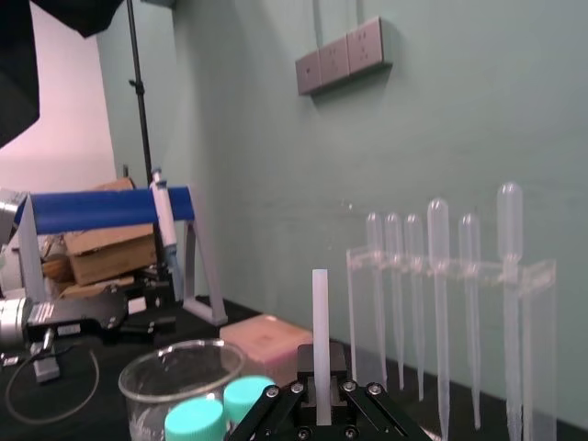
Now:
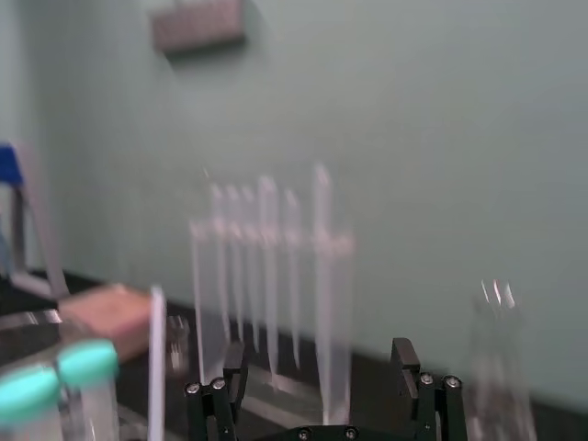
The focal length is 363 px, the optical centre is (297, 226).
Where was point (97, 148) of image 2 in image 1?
[251, 187]
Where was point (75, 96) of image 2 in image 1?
[234, 144]
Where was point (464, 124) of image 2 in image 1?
out of view
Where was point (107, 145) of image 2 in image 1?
[258, 184]
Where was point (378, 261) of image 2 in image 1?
[565, 300]
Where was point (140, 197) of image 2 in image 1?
[286, 231]
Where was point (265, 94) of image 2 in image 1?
[410, 117]
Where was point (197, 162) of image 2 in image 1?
[340, 193]
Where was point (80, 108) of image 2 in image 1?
[237, 154]
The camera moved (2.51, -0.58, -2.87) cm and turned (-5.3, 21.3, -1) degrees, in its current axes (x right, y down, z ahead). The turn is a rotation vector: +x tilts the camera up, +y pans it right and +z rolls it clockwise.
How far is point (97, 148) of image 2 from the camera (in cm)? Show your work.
Match in image 1: (251, 187)
Lens distortion: small
With the camera's turn undone = (251, 187) rotated by (5.3, -21.3, 1) degrees = (99, 143)
Disparity in y = 143 - 148 = -5 px, too small to triangulate
Estimated depth ≈ 109.2 cm
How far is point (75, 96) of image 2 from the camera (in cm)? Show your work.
Match in image 1: (234, 144)
Lens distortion: small
With the camera's turn undone = (234, 144) rotated by (5.3, -21.3, 1) degrees = (75, 89)
Disparity in y = 89 - 96 = -7 px, too small to triangulate
Estimated depth ≈ 109.5 cm
